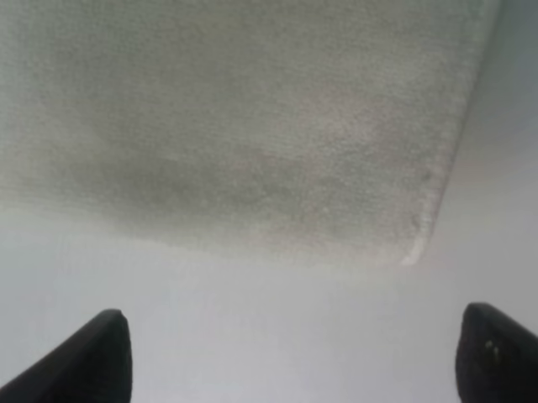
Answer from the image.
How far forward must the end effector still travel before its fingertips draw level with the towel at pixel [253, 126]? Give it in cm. 3.9 centimeters
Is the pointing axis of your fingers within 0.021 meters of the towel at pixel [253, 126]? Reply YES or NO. NO
